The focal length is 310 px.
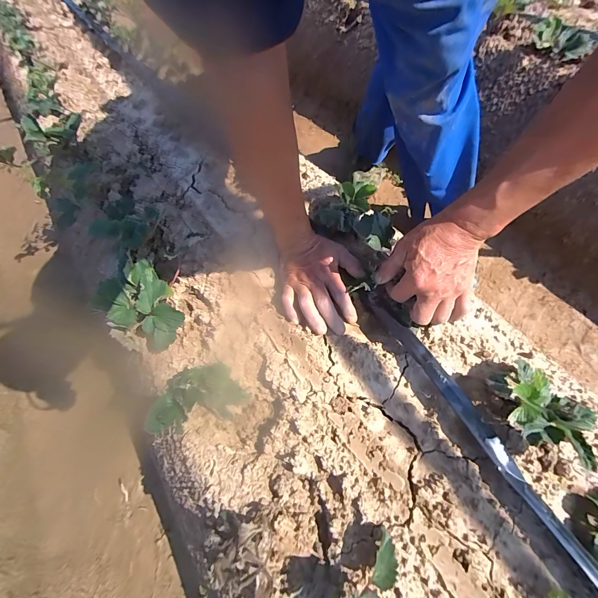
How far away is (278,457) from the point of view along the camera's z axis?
0.36 meters

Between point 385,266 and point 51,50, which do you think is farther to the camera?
point 51,50

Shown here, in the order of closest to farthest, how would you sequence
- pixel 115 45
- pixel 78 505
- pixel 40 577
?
1. pixel 40 577
2. pixel 78 505
3. pixel 115 45

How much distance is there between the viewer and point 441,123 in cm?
51.5

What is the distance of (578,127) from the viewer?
9.65 inches

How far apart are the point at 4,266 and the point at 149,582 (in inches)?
37.87

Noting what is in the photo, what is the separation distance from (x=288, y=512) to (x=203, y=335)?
0.819 feet

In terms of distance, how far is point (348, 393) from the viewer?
399 mm

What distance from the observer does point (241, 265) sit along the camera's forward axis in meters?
0.50

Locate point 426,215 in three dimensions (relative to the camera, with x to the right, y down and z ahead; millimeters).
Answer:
(319, -210, 767)

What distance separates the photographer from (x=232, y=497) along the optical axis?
0.34 metres

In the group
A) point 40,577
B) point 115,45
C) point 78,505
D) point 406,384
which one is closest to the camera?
point 406,384

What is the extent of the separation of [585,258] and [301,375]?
2.250 feet

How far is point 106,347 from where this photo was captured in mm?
857

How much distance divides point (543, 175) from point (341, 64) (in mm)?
981

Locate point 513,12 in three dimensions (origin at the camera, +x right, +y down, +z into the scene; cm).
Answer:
(48.5, -64.8, 69.1)

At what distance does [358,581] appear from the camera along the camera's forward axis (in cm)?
29.1

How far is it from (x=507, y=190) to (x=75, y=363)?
0.98 meters

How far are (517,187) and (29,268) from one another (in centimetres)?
121.9

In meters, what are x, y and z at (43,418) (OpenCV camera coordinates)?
(-0.583, 0.273, 0.697)

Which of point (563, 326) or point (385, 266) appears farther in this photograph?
point (563, 326)

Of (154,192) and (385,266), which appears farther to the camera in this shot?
(154,192)

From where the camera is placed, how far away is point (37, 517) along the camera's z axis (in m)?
0.59
